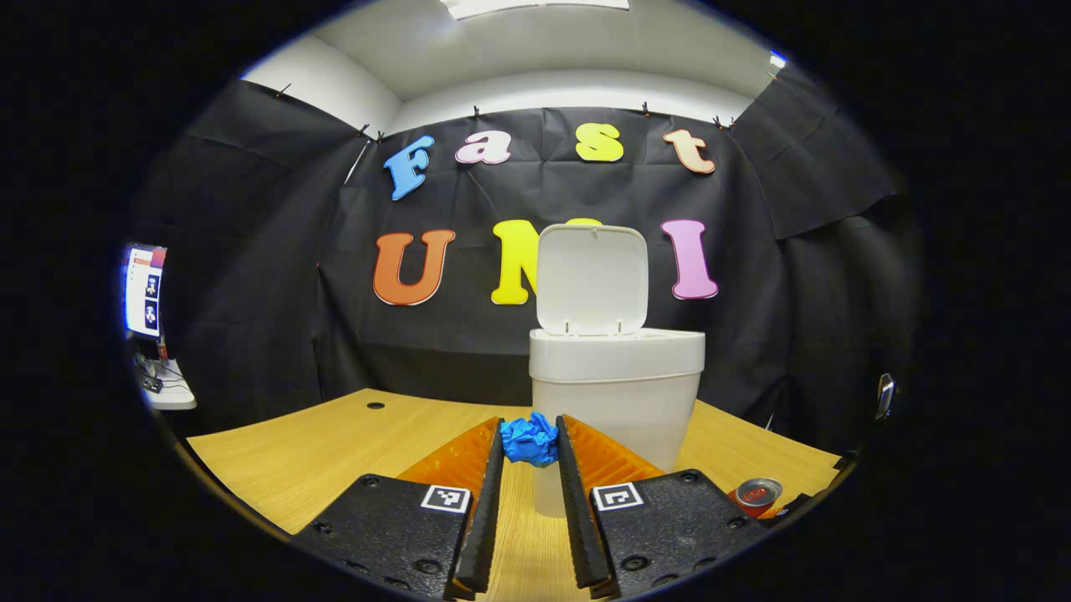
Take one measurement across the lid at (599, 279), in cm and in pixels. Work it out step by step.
Real span ≈ 17.9 cm
Edge pixels: (538, 279), (647, 279)
Span in pixels = 647 - 538 = 109 px
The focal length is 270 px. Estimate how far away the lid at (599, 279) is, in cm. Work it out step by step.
Depth = focal length * real span / span in pixels = 270 * 17.9 / 109 = 44.3 cm
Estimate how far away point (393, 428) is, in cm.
50.1
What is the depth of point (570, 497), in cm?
7.0
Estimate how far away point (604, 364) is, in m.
0.235
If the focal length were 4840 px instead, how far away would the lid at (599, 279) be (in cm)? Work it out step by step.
Depth = focal length * real span / span in pixels = 4840 * 17.9 / 109 = 794.8 cm
